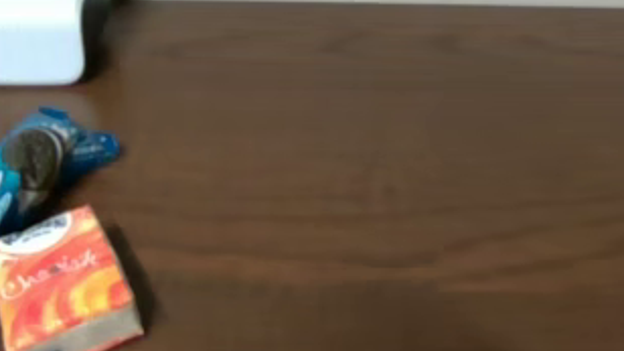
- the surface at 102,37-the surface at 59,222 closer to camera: the surface at 59,222
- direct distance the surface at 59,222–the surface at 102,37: 27 cm
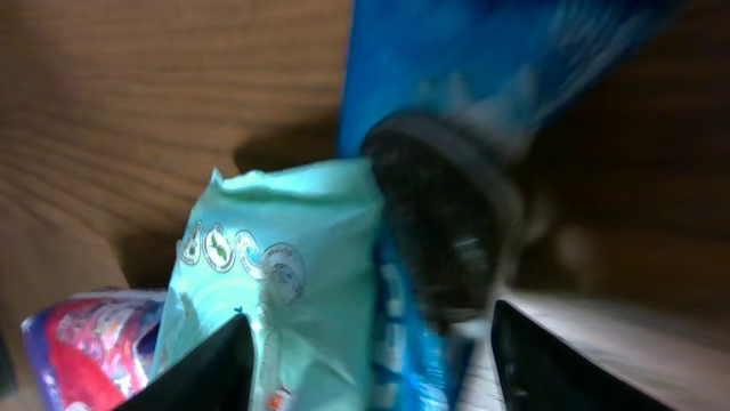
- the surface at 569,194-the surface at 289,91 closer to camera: the surface at 569,194
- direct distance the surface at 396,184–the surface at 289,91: 7 cm
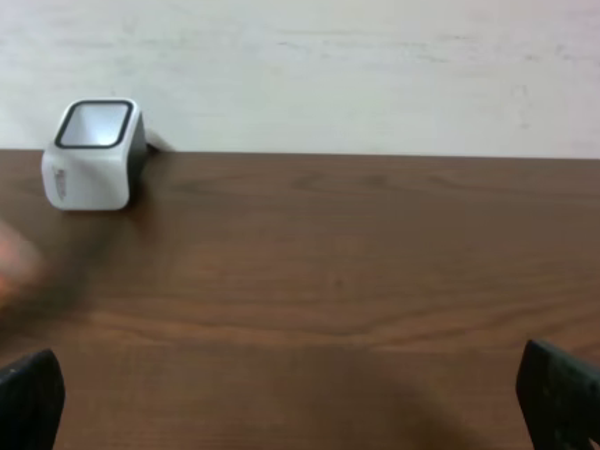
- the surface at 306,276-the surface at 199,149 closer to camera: the surface at 306,276
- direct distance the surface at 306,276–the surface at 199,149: 30 cm
